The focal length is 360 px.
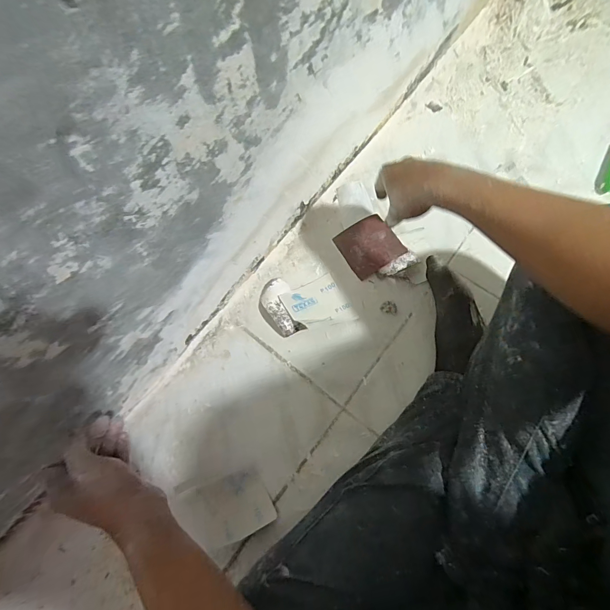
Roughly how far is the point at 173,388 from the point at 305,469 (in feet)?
0.78

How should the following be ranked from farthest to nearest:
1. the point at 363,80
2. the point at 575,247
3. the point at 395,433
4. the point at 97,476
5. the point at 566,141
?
1. the point at 566,141
2. the point at 363,80
3. the point at 395,433
4. the point at 97,476
5. the point at 575,247

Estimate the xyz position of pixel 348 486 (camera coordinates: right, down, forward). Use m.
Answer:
(0.054, 0.222, 0.437)

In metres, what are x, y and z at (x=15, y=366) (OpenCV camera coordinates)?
(-0.261, 0.056, 0.323)

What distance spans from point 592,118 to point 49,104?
930 mm

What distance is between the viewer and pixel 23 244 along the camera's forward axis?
262 millimetres

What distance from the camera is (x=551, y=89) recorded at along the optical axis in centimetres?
75.9

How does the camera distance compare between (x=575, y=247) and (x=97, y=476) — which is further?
(x=97, y=476)

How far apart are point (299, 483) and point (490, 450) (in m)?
0.26

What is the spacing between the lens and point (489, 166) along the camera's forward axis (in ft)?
2.29

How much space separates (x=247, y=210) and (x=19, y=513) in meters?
0.50

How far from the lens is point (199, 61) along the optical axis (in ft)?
0.96

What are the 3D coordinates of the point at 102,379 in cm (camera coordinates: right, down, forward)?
(-25.1, 9.3, 44.3)

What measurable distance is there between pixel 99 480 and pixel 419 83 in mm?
901

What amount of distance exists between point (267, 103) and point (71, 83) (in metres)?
0.22

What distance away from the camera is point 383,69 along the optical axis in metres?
0.59

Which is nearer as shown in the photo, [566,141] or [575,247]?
[575,247]

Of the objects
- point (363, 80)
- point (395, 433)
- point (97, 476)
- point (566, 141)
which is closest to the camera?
point (97, 476)

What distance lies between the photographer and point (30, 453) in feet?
1.38

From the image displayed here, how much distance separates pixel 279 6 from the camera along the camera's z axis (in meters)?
0.33

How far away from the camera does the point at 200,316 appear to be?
565 millimetres

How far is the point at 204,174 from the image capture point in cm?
38.0

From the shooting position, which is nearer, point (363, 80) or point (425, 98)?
point (363, 80)
